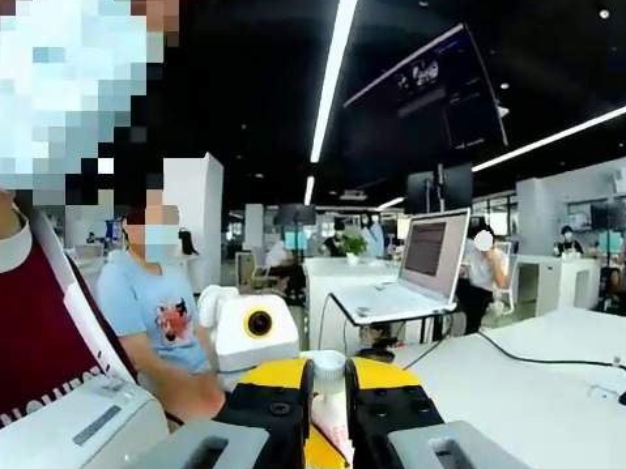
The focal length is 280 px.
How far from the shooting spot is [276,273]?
4.51 metres

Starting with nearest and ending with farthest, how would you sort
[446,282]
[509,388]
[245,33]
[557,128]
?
[509,388], [446,282], [245,33], [557,128]

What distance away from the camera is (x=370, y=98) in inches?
33.84

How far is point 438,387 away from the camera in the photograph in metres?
0.43

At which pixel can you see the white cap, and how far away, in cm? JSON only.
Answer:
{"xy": [328, 366], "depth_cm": 11.0}

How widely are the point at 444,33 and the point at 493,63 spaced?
2.55m

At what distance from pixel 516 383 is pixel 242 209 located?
547.8cm

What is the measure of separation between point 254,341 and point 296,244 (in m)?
4.18

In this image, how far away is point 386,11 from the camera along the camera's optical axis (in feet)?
5.78

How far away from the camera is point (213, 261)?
14.510ft

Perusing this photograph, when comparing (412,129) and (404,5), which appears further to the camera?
(404,5)

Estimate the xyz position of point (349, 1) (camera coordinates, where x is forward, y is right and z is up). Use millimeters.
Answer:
(1316, 208, 1524)

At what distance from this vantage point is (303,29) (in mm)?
2025

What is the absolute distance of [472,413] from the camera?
319 millimetres

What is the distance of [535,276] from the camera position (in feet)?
9.21

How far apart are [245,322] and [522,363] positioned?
0.61 m

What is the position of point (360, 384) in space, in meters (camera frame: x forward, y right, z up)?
(0.085, 0.016, -0.052)

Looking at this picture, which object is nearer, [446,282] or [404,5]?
[446,282]
